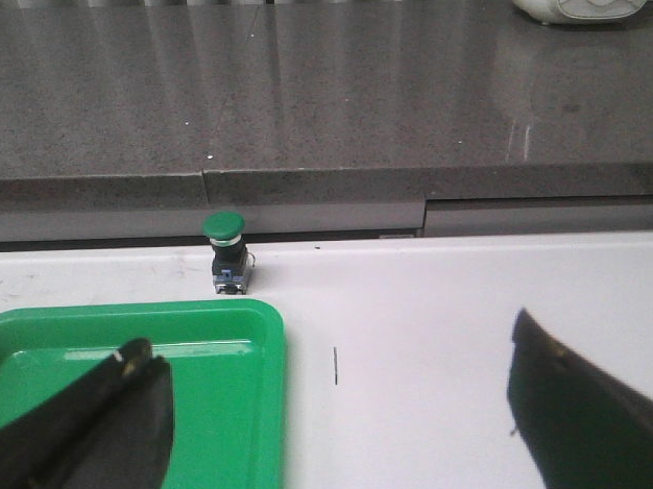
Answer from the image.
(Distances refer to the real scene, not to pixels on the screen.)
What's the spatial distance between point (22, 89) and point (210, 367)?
48.1 cm
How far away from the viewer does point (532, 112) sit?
59.4 cm
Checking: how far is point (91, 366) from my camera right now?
43.8 cm
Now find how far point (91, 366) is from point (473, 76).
56.3 cm
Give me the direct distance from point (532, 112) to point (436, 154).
15.9 cm
